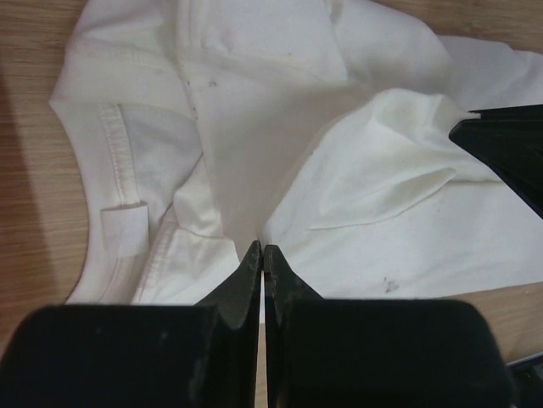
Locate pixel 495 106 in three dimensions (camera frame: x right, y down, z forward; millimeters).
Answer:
(167, -74, 246)

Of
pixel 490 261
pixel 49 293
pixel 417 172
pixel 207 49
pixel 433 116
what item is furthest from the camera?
pixel 490 261

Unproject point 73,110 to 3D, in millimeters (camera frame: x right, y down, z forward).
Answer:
(-101, -49, 168)

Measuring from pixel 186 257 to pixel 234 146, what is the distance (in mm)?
75

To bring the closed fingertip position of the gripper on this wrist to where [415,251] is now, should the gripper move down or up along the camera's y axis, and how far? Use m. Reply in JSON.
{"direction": "down", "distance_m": 0.025}

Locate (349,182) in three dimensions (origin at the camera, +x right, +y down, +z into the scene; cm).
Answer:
(5.3, -1.6, 23.0)

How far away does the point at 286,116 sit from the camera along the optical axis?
0.203 m

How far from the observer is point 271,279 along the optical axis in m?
0.097

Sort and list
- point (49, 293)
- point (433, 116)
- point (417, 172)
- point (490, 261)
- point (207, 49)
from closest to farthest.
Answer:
point (207, 49)
point (433, 116)
point (49, 293)
point (417, 172)
point (490, 261)

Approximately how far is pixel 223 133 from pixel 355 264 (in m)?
0.167

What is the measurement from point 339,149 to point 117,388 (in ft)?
0.613

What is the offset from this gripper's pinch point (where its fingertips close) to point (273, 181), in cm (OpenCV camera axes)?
(0.4, -3.4, 6.8)

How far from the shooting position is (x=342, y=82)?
0.188 m

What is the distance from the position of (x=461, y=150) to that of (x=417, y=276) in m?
0.150

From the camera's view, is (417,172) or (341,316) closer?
(341,316)

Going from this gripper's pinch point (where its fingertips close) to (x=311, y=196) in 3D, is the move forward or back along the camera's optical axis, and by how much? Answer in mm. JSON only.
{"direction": "forward", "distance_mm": 72}

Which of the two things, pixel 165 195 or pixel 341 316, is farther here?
pixel 165 195

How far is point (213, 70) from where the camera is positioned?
0.175 m

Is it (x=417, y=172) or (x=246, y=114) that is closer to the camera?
(x=246, y=114)

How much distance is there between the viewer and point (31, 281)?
0.672ft

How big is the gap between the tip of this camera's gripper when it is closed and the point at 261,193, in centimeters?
7.4

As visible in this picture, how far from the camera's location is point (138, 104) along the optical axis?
6.97 inches

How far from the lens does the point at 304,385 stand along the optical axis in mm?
30

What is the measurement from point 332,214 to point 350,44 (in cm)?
11.5

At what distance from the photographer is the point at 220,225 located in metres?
0.222

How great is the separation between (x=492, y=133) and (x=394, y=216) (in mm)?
115

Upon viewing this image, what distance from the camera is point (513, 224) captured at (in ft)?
1.168
